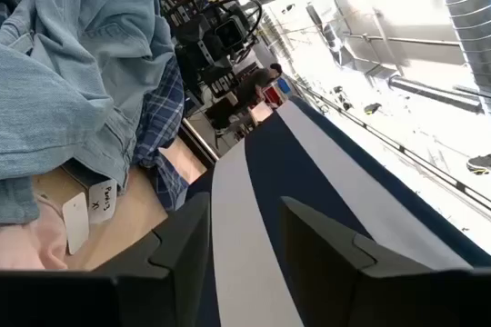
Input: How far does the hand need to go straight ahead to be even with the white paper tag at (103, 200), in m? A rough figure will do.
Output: roughly 0.19 m
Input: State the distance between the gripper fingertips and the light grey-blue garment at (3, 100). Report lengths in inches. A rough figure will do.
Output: roughly 7 in
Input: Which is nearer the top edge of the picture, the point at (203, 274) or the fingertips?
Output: the fingertips
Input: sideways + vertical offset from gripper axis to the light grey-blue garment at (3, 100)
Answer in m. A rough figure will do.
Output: left by 0.14 m / up by 0.03 m
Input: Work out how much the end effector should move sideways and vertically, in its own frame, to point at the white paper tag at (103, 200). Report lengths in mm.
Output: left by 129 mm / down by 92 mm
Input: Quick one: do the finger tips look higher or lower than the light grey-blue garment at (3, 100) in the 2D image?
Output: lower
